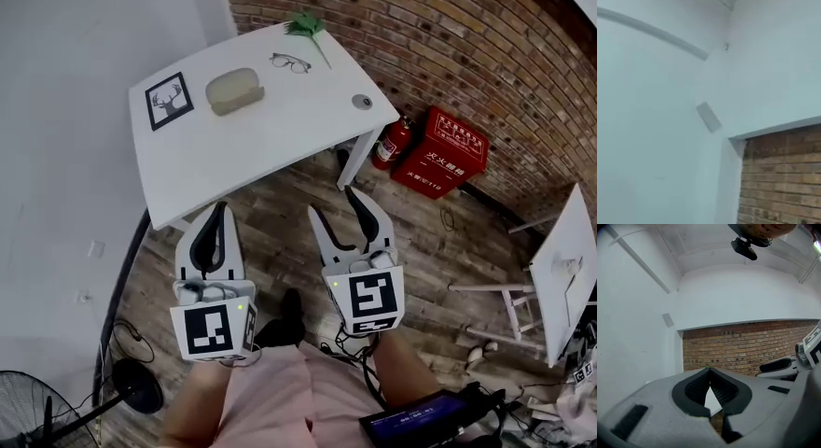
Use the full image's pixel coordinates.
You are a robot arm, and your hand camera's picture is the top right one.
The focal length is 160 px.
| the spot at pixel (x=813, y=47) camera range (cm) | 85.8 |
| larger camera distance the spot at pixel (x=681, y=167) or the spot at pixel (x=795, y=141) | spot at pixel (x=681, y=167) |
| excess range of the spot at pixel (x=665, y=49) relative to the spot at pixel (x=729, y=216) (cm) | 35.8 |
